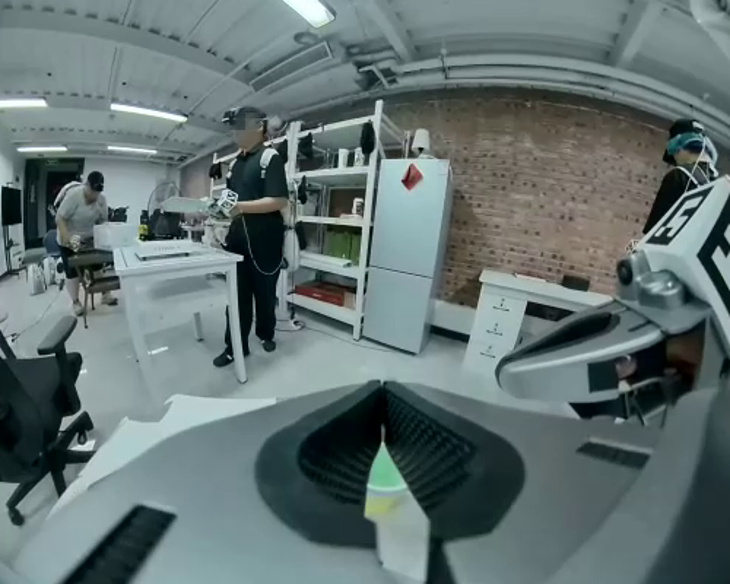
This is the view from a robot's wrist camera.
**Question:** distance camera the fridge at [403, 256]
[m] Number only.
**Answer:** 1.58

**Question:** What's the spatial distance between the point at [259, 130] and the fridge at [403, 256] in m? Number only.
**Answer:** 1.28

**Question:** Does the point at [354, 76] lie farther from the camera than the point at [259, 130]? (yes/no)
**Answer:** Yes.

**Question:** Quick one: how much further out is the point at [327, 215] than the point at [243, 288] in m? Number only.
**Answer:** 1.13

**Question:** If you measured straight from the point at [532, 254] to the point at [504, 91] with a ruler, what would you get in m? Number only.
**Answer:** 1.56

